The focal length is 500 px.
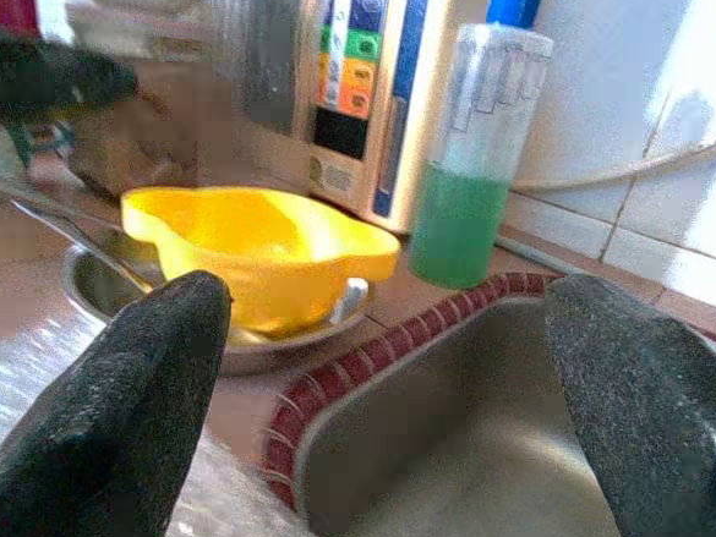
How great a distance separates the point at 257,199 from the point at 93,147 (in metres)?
0.17

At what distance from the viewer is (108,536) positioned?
60mm

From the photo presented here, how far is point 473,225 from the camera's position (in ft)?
1.12

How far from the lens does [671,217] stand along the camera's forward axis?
0.42 metres

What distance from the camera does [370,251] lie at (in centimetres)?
26.2

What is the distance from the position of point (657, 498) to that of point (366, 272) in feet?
0.65

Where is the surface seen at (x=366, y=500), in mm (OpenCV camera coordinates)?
(5, 148, 312)

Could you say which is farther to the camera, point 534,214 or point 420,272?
point 534,214

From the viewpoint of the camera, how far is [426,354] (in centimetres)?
31.1

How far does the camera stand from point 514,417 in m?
0.42

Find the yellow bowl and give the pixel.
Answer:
(258,252)

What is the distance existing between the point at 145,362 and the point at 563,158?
46.7 centimetres

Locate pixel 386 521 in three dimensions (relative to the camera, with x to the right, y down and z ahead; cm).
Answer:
(1.9, 17.0, 32.9)

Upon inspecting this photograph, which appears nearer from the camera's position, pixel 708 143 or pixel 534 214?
pixel 708 143

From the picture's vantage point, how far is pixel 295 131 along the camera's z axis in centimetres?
39.8

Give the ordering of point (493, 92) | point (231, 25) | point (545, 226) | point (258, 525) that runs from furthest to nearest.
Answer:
point (545, 226) → point (231, 25) → point (493, 92) → point (258, 525)

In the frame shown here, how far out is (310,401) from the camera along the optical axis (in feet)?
0.77

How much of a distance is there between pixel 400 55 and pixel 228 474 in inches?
11.52
